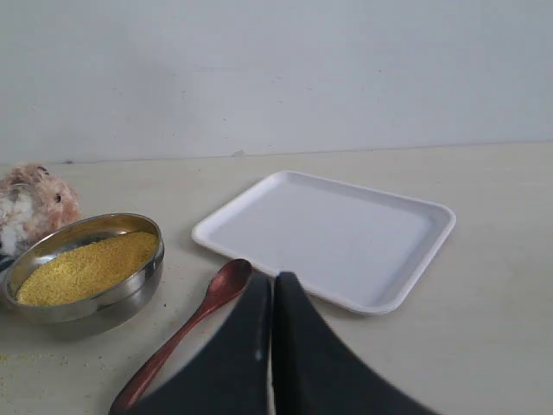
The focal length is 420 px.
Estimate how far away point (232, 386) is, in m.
0.07
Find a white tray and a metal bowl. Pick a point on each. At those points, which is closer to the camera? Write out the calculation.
White tray: at (358, 245), depth: about 45.8 cm
Metal bowl: at (95, 315), depth: about 35.7 cm
Depths: 35.7 < 45.8
Closer: metal bowl
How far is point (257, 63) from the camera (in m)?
0.63
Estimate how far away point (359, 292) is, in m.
0.39
